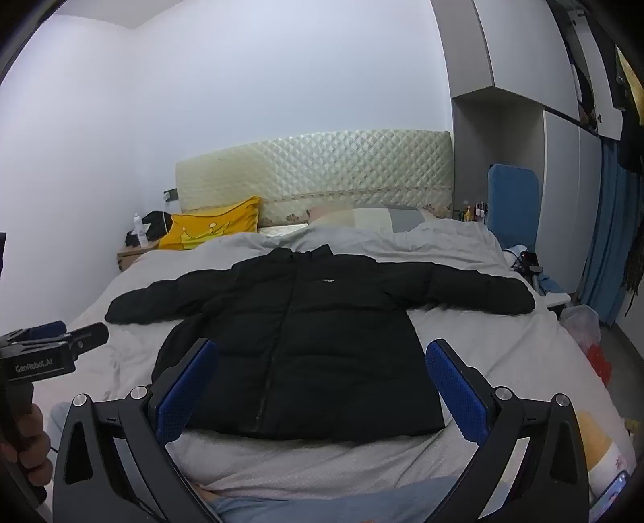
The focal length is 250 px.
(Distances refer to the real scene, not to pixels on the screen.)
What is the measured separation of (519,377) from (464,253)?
1.846ft

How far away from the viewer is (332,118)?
1.23 m

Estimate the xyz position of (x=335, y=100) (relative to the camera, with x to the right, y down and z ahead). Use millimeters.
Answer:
(89, -969, 1179)

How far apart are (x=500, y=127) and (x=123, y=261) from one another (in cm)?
260.8

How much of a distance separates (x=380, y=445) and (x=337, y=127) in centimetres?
143.7

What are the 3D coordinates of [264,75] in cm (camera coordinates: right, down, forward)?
(-33.9, -117.0, 112.5)

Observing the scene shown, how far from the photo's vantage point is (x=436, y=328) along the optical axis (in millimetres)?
518

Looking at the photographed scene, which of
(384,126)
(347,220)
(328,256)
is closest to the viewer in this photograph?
(328,256)

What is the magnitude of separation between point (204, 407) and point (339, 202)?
1233 millimetres

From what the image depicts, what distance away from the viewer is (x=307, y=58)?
41.92 inches

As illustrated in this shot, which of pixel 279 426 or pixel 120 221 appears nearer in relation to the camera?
pixel 279 426

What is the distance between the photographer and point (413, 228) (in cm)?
102.0

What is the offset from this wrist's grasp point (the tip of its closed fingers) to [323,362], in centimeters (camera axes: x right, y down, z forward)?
(0.4, 12.2, 26.9)

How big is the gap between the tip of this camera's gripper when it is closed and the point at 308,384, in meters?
0.26

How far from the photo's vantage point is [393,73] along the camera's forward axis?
1067mm

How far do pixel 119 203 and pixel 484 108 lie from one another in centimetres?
249.4

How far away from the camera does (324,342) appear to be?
45.1 cm

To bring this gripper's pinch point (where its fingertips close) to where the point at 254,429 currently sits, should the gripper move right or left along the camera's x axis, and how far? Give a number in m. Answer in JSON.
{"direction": "left", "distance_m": 0.091}

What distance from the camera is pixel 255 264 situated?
774 millimetres

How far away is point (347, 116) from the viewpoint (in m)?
1.21

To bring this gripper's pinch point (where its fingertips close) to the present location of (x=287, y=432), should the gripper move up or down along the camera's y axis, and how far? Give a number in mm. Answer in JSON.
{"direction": "down", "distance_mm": 184}

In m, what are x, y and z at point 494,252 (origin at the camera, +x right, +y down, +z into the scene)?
(0.702, -0.067, 0.818)

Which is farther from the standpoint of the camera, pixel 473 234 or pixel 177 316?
pixel 473 234

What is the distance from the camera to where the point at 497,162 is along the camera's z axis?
116.5 centimetres

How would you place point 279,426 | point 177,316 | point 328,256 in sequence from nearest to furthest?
1. point 279,426
2. point 177,316
3. point 328,256

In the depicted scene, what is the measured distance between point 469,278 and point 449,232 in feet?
1.38

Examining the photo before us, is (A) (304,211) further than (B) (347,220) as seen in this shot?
Yes
